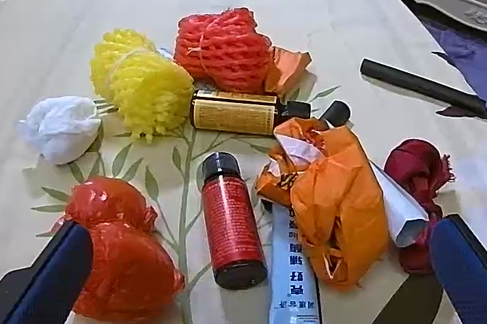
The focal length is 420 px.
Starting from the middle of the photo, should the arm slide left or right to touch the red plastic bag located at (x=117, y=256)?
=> left
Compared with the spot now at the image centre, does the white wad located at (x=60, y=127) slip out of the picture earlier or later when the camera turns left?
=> later
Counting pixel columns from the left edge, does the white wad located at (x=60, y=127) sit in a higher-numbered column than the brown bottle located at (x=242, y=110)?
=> no
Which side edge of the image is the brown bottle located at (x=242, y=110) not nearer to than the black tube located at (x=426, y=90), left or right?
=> right
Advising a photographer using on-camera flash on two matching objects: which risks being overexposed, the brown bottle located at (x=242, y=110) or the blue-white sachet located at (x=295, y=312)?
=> the blue-white sachet
